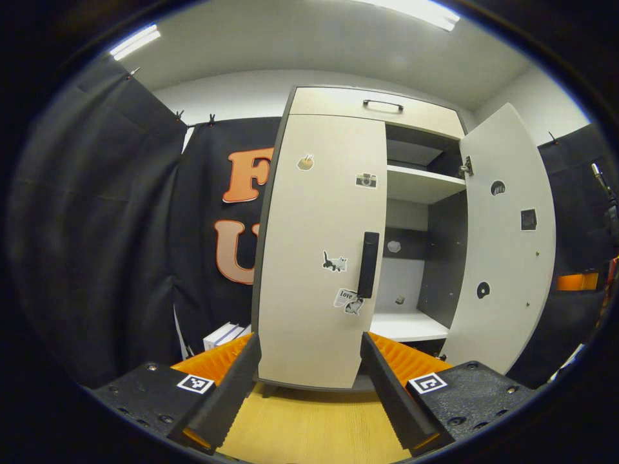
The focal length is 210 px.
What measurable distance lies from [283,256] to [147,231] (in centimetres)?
76.5

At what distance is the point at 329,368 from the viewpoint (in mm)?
423

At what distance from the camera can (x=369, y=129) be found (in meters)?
0.457

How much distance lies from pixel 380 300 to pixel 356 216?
1.541 ft

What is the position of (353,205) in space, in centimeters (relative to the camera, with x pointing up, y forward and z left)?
(6.7, 44.1, -9.5)

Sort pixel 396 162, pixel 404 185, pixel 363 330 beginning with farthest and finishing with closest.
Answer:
pixel 396 162, pixel 404 185, pixel 363 330

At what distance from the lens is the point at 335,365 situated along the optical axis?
421 mm

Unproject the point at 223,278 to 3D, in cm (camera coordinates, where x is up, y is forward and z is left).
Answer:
(-26.4, 95.9, 43.8)

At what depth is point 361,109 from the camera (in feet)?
1.530

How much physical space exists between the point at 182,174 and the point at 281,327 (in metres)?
1.031

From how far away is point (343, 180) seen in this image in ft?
1.470

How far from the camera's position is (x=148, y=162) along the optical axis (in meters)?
0.688

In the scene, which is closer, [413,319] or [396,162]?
[413,319]

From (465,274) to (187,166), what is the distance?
133.7 cm

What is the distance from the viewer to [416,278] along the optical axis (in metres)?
0.704

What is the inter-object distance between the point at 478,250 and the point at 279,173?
1.708ft

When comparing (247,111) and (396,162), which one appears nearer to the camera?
(396,162)

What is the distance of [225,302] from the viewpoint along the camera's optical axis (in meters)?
0.960

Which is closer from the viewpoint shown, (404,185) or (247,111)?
(404,185)

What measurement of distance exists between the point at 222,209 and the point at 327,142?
28.02 inches

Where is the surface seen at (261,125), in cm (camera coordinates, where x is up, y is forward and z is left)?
(68.3, 99.8, 27.2)

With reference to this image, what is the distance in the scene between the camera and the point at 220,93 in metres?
1.107

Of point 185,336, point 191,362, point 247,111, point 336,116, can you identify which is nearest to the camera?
point 191,362
